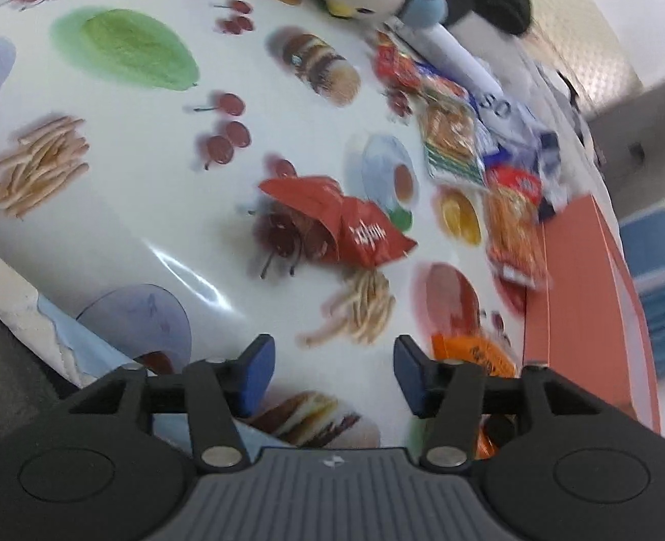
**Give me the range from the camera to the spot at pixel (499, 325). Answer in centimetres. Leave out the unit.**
35.8

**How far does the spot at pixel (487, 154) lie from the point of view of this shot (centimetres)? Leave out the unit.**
45.3

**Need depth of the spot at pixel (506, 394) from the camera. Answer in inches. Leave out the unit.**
3.5

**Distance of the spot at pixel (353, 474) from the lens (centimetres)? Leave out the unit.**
5.7

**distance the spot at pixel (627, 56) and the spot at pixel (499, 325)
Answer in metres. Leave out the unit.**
2.018

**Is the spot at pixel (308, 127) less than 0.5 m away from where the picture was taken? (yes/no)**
yes

